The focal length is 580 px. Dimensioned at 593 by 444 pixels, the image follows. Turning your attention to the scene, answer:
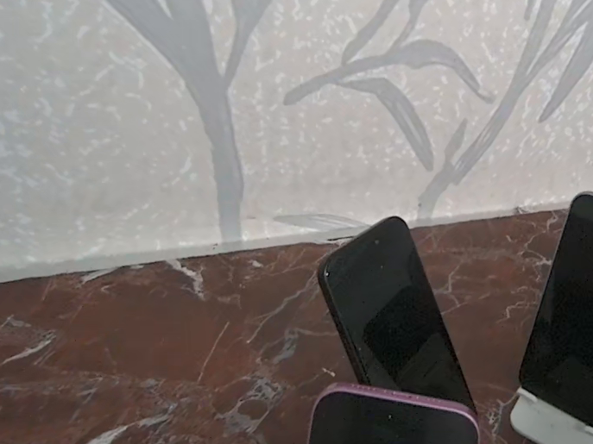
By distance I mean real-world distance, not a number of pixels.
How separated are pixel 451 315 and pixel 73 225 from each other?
0.350 metres

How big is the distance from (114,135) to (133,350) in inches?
6.88

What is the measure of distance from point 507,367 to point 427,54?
28.5cm

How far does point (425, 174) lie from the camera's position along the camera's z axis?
0.618 meters

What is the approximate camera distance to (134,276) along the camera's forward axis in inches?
22.35

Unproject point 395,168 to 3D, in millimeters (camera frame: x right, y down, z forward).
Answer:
(109, -53, 610)

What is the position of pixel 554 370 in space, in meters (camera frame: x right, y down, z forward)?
(0.182, 0.099, 0.385)

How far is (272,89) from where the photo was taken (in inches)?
21.70

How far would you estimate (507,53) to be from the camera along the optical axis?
21.85 inches

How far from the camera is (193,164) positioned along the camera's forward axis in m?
0.582

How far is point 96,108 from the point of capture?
0.545m

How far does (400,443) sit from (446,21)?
40.6cm

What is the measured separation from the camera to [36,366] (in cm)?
49.7

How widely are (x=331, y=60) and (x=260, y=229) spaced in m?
0.182

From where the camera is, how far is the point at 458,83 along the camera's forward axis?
0.566m

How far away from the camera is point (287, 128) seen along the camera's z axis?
1.881ft

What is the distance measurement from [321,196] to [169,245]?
0.151 metres

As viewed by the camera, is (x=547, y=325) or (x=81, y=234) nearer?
(x=547, y=325)

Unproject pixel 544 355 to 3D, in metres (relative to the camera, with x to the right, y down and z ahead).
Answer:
(0.176, 0.090, 0.389)
